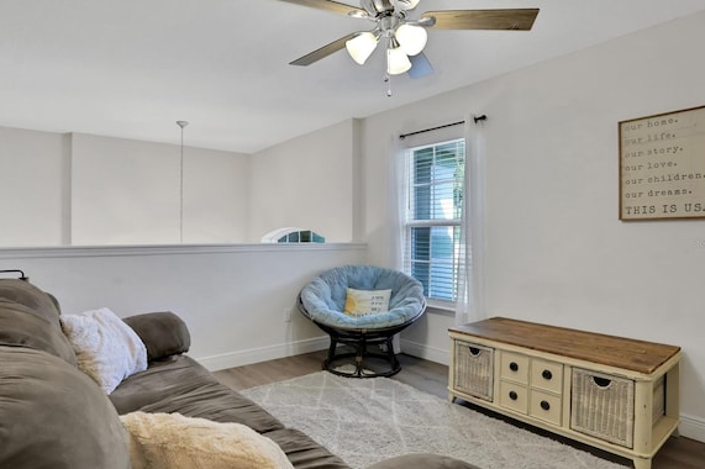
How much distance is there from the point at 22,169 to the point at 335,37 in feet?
13.7

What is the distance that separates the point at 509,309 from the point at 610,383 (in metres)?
1.15

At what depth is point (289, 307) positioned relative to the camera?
392 cm

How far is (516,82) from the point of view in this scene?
3.19 m

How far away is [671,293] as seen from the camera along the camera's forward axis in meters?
2.46

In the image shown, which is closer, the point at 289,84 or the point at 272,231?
the point at 289,84

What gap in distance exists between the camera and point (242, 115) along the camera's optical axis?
436cm

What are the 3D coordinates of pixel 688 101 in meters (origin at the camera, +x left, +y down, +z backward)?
(-1.90, -0.75, -2.42)

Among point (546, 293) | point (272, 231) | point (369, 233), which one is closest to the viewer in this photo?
point (546, 293)

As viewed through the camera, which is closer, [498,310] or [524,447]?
[524,447]

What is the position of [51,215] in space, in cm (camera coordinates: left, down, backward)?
(355, -22, -479)

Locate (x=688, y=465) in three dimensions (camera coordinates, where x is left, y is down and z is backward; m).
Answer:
(-1.68, 1.16, -2.10)

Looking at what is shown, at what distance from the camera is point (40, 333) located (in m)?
1.16

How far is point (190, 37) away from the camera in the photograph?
260 cm

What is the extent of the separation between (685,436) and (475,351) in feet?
3.97

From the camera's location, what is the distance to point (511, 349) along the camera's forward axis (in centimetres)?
247

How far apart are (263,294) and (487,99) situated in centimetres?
252

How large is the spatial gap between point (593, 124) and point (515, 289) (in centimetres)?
126

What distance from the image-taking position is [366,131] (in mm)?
4448

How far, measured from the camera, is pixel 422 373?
3.41 metres

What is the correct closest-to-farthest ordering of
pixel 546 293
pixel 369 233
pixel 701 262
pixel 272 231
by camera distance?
pixel 701 262, pixel 546 293, pixel 369 233, pixel 272 231

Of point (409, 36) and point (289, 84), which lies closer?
point (409, 36)

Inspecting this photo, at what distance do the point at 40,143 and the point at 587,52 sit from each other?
552 cm
